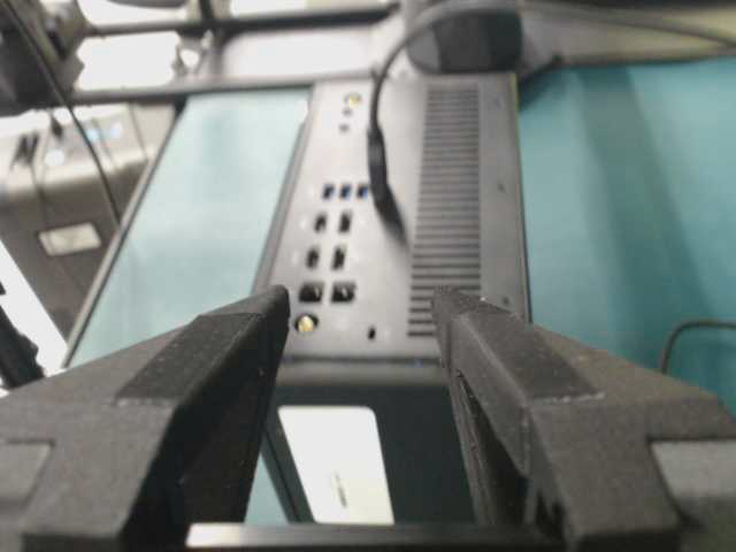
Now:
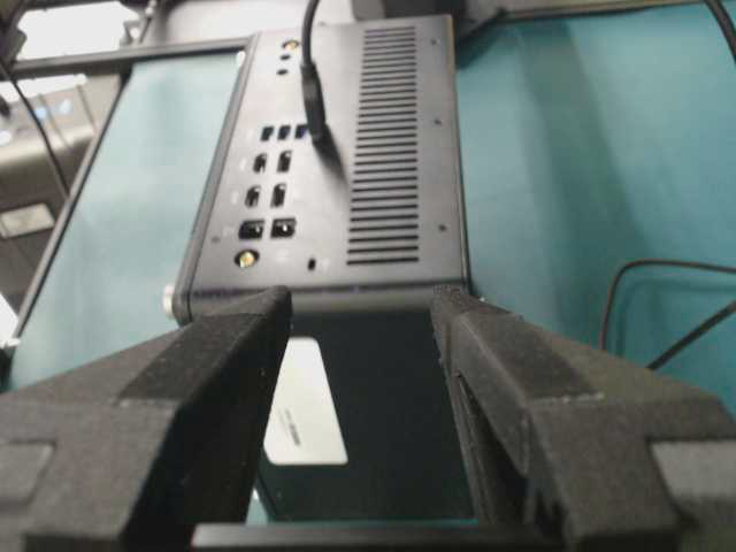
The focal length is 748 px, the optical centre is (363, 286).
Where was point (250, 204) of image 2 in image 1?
[309, 265]
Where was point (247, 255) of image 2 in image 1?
[306, 320]
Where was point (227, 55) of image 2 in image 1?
[283, 92]
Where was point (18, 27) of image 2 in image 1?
[77, 55]
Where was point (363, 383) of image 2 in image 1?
[417, 453]
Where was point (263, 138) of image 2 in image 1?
[324, 196]
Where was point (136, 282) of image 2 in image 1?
[184, 319]
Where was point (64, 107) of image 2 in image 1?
[116, 131]
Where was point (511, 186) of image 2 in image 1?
[564, 238]
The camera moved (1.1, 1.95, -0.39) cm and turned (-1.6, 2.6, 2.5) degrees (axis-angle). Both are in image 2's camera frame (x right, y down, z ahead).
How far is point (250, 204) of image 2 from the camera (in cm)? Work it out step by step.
Match in image 1: (309, 265)
Lens distortion: small
With the camera's turn undone = (309, 265) rotated by (1.6, -2.6, -2.5) degrees = (273, 247)
Parallax in y = 247 - 204 = 43 px
Pixels from centre = 247 - 286 = -39 px
Depth = (focal length · move down - pixels from centre · move ahead) / parallax = (748 · 1.95 - (-39) · (-0.39)) / 43 = (1458.6 - 15.21) / 43 = 1443.39 / 43 = 33.6 cm
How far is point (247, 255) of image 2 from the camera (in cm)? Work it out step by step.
Match in image 1: (306, 320)
Lens distortion: small
With the camera's turn undone = (306, 320) rotated by (1.6, -2.6, -2.5) degrees = (273, 302)
Parallax in y = 302 - 255 = 47 px
Pixels from centre = 302 - 286 = 16 px
Depth = (focal length · move down - pixels from centre · move ahead) / parallax = (748 · 1.95 - 16 · (-0.39)) / 47 = (1458.6 - (-6.24)) / 47 = 1464.84 / 47 = 31.2 cm
